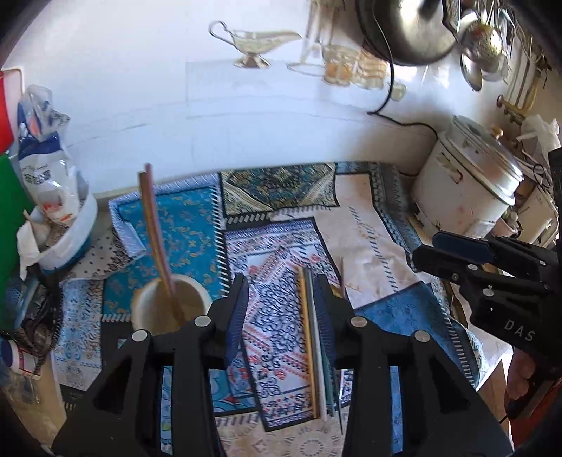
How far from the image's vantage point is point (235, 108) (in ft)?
1.00

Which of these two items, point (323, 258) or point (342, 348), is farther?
point (323, 258)

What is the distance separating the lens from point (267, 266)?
33.9cm

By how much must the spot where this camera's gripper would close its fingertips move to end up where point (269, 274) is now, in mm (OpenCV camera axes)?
(-18, 40, 201)

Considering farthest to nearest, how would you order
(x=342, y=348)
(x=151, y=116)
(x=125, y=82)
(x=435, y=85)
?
(x=435, y=85), (x=151, y=116), (x=125, y=82), (x=342, y=348)

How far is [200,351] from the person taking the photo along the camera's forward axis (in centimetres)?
6.2

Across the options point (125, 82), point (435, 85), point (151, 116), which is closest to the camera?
point (125, 82)

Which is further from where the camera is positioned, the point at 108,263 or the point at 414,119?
the point at 414,119

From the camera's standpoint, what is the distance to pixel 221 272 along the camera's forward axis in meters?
0.32

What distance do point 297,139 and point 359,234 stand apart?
0.22 m

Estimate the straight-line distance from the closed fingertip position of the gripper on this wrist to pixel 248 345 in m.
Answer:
0.18

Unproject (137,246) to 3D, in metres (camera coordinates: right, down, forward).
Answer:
(-0.241, 0.034, 0.302)

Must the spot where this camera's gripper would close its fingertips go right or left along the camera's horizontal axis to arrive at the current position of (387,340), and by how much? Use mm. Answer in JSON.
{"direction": "right", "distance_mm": 41}

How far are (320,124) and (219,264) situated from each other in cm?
30.5

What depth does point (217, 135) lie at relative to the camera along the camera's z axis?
1.101 feet

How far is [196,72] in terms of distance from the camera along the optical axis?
240 millimetres

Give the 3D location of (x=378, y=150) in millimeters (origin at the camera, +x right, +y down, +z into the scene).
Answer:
(224, -176, 440)

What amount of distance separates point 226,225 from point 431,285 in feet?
1.39

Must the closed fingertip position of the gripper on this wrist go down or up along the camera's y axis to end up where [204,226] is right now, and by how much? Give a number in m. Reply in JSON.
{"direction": "up", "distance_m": 0.035}

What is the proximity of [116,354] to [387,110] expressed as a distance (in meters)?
0.50

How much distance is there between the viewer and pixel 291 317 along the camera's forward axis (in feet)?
0.96

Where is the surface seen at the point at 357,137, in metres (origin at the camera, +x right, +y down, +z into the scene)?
(0.158, -0.185, 0.404)

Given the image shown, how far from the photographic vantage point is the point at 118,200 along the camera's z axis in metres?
0.33

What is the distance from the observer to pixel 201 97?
0.902ft

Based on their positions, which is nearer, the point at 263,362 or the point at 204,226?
the point at 263,362

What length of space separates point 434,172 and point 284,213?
13.74 inches

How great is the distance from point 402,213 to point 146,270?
0.55 meters
